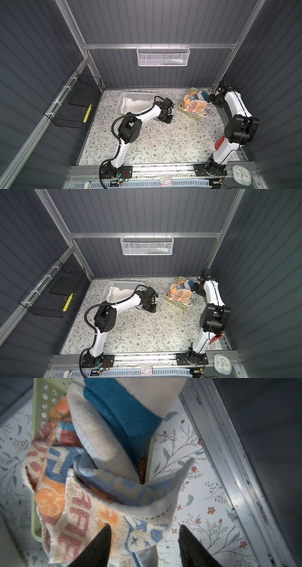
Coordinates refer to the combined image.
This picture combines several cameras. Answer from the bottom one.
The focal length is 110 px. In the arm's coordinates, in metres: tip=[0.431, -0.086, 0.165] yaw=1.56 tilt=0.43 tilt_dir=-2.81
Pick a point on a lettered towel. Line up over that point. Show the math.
Lettered towel: pixel (73, 509)
Where the gripper would land: (147, 519)
Offset right in the image ≈ -0.133 m
Offset up in the image ≈ -0.016 m, after correcting for the viewing angle (in raw pixels, the point is above the landing spot)
Image right, in the arm's axes = (cos(yaw), sin(yaw)) = (cos(1.56), sin(1.56)) = (0.011, 1.000)
Image up, in the arm's axes = (-sin(yaw), cos(yaw)) = (-1.000, 0.011)
Move = offset right · image right + offset up · image up = -0.133 · (0.011, 1.000) + (-0.016) · (-1.000, 0.011) = (0.015, -0.133) m
Goal = tip + move = (0.431, -0.086) + (0.015, -0.133) = (0.446, -0.219) m
Distance to move = √(0.015² + (-0.133)²) = 0.134 m
Lined up to begin with (within 0.02 m)? 0.134 ≥ 0.02, so no
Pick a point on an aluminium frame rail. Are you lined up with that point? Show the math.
Aluminium frame rail: pixel (229, 459)
Where the gripper would land: (147, 519)
Offset right in the image ≈ 0.170 m
Offset up in the image ≈ 0.062 m
Image right, in the arm's axes = (cos(yaw), sin(yaw)) = (cos(1.56), sin(1.56)) = (0.011, 1.000)
Image up, in the arm's axes = (-sin(yaw), cos(yaw)) = (-1.000, 0.011)
Move = offset right · image right + offset up · image up = 0.170 · (0.011, 1.000) + 0.062 · (-1.000, 0.011) = (-0.060, 0.171) m
Goal = tip + move = (0.431, -0.086) + (-0.060, 0.171) = (0.371, 0.085) m
Distance to move = √((-0.060)² + 0.171²) = 0.181 m
Lined up (within 0.02 m)? 0.181 ≥ 0.02, so no
